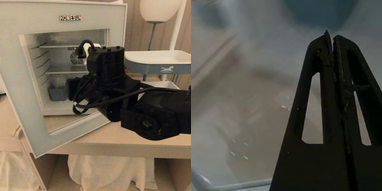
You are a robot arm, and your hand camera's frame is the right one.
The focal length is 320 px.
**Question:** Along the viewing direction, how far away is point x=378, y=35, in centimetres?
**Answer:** 42.1 centimetres.

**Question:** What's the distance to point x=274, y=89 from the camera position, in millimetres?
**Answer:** 466 millimetres.

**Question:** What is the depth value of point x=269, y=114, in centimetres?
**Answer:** 44.2 centimetres.

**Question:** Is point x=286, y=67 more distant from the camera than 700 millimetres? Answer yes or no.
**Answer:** No.

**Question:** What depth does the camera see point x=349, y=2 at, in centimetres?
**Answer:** 43.6 centimetres.

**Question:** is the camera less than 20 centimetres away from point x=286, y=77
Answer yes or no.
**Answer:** No.

